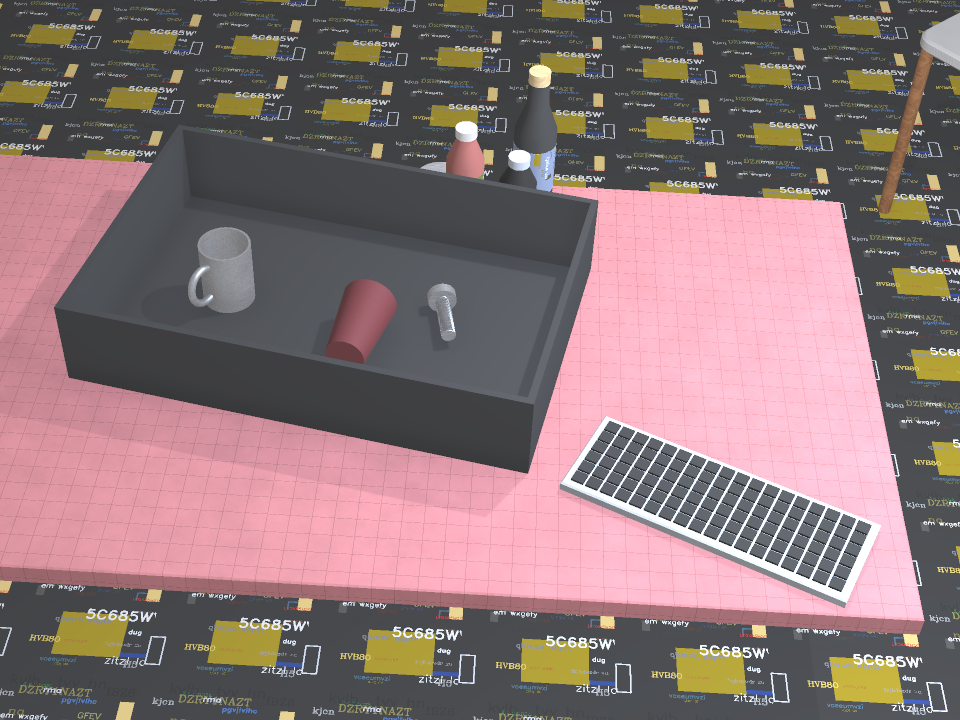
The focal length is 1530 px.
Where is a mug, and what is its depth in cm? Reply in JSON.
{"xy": [224, 271], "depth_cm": 199.1}
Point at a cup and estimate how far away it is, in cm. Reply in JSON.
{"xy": [360, 320], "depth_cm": 194.4}
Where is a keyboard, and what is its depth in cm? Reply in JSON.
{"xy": [723, 510], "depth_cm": 180.3}
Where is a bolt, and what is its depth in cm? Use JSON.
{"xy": [443, 307], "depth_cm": 202.2}
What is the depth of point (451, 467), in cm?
186.0
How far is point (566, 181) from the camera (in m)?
3.560
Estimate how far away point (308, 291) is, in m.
2.078
